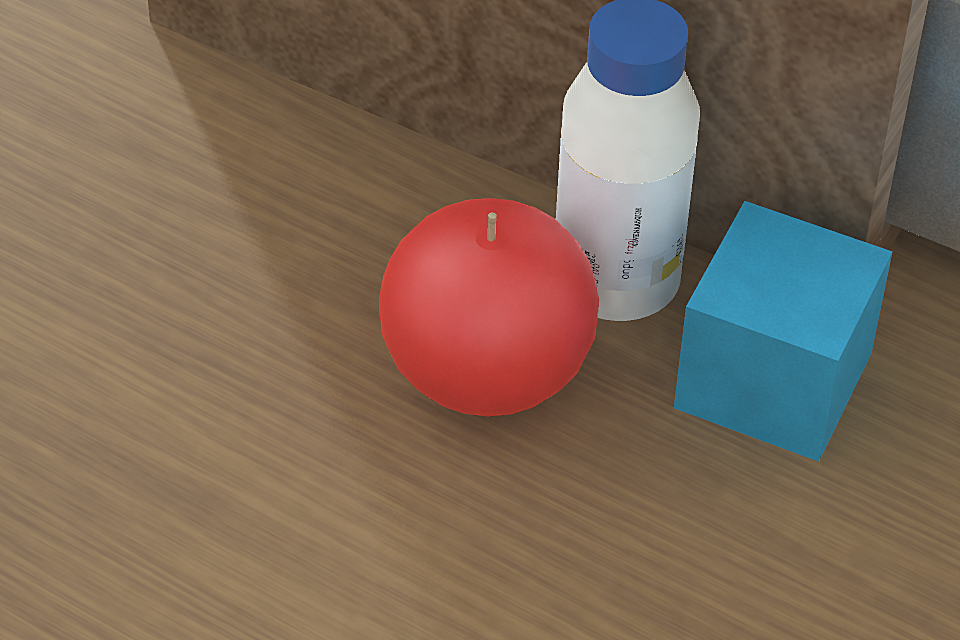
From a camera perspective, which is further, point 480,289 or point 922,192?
point 922,192

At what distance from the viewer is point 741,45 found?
0.820 metres

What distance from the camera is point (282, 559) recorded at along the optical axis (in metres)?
0.807

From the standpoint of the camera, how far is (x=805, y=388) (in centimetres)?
81.4

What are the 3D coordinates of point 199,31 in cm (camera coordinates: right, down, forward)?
(-10.1, -10.3, 95.1)

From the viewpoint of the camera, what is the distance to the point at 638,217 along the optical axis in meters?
0.835

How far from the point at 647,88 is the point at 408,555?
15.9 cm

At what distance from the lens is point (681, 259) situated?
87.0cm

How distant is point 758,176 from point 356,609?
194mm

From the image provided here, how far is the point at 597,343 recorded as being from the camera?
0.866 meters

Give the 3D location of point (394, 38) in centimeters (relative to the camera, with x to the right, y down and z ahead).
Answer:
(-2.9, -9.6, 90.0)

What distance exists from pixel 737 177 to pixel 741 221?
0.099 feet

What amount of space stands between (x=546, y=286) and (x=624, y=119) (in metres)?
0.056

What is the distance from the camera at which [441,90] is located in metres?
0.906

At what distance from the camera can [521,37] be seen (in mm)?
867

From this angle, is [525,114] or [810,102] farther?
[525,114]

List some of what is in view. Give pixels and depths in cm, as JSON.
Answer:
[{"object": "block", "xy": [780, 329], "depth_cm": 80.6}]
